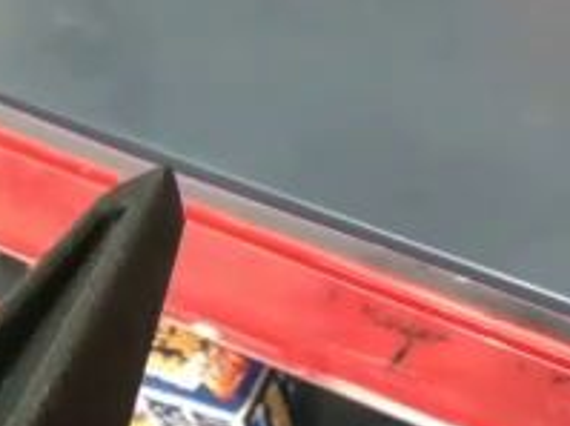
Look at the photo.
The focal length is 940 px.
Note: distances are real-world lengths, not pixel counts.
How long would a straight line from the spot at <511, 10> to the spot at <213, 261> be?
Roughly 0.130 metres

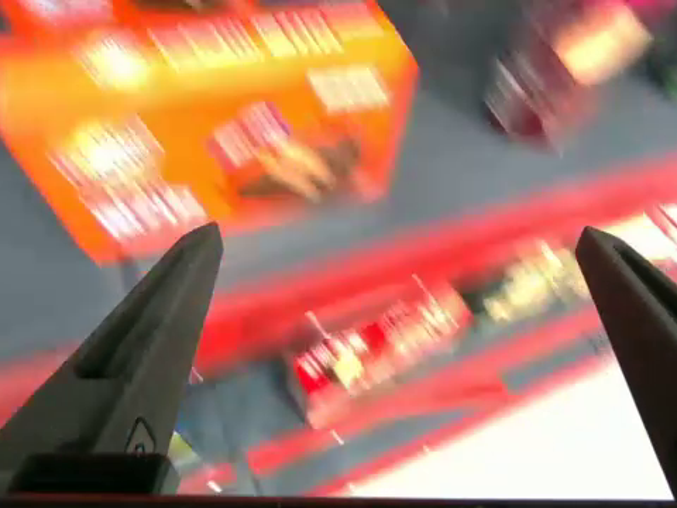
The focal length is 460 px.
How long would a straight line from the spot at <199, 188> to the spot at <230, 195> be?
Roughly 0.019 metres

